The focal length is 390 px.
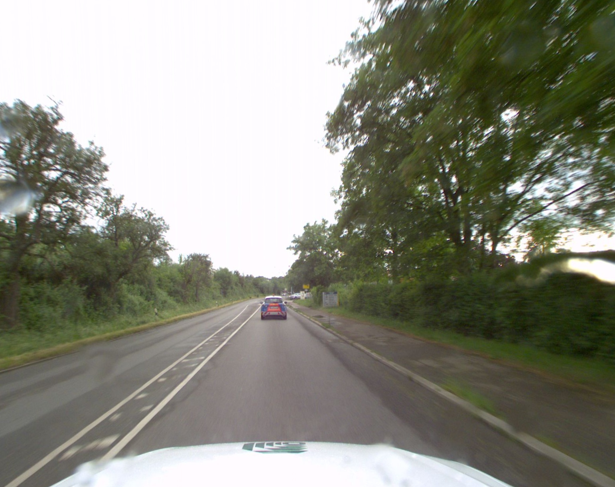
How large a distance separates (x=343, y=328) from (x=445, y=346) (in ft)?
21.4

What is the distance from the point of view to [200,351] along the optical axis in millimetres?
10020

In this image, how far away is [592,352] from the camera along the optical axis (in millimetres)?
8020

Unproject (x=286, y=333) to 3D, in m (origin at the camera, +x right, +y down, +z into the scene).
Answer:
(-0.88, 3.54, 15.05)

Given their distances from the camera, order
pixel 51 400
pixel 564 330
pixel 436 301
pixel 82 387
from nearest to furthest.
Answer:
1. pixel 51 400
2. pixel 82 387
3. pixel 564 330
4. pixel 436 301

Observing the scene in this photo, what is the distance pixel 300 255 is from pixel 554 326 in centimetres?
3399

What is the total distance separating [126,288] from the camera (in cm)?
3160

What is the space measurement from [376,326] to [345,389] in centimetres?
1080

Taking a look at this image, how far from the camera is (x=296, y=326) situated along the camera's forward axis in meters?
18.6

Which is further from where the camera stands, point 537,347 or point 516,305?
point 516,305

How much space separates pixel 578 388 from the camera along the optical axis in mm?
6034

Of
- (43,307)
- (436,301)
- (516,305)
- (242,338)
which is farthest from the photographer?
(43,307)

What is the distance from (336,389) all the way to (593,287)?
212 inches

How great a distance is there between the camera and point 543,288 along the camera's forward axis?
30.5 ft

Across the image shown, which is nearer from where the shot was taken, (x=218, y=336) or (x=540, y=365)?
(x=540, y=365)

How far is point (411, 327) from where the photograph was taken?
14.4m

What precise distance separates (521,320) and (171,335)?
12.4m

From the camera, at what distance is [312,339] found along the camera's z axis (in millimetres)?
13094

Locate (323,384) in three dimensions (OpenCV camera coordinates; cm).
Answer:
(25, 237, 641)

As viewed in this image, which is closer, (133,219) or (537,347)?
(537,347)

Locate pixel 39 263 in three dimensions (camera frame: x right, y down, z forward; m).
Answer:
(-14.63, 1.03, 19.67)

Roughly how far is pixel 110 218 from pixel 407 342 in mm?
22696

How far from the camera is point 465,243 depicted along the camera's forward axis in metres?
15.0
